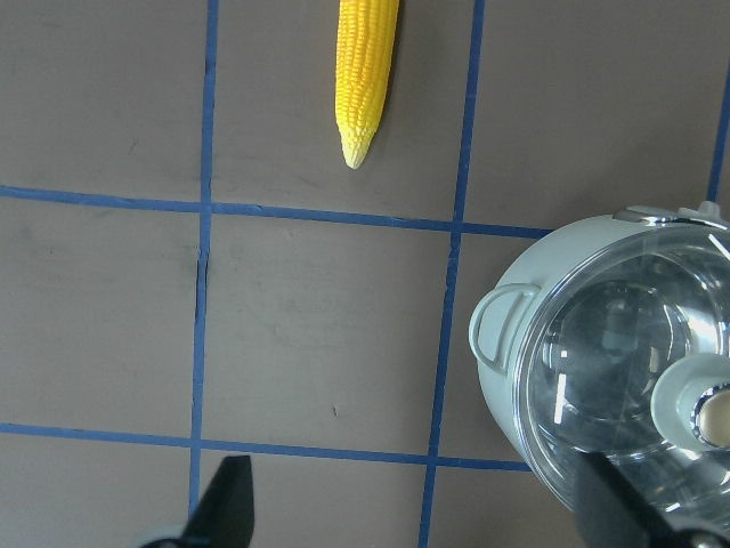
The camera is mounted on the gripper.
what's the forward distance to the lid from the fingertips along the approach axis
(in m) Answer: about 0.308 m
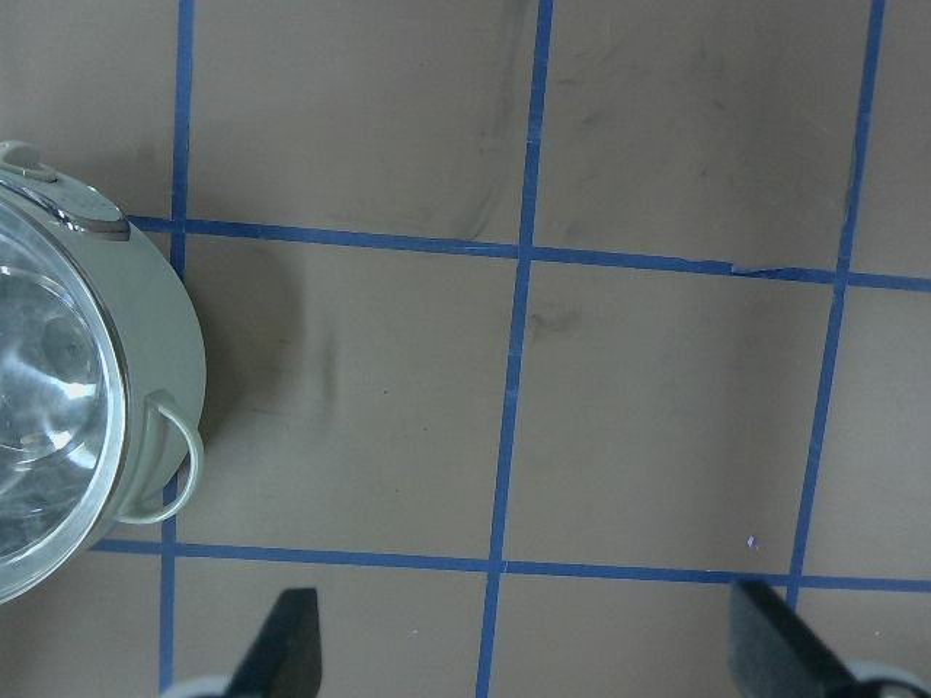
what's the forward distance to the lid at (63, 391) from the fingertips along the approach axis
(in m) Answer: about 0.284 m
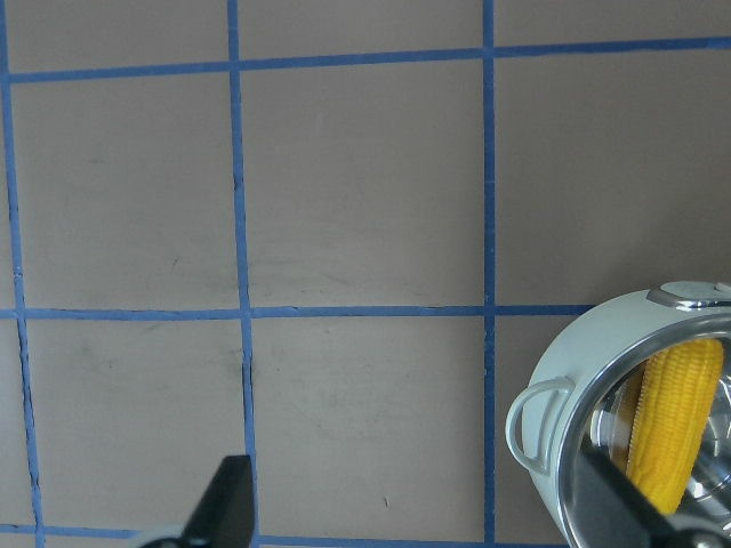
what's the forward distance to the corn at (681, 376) from the fingertips along the approach axis
(in m) Answer: about 0.241 m
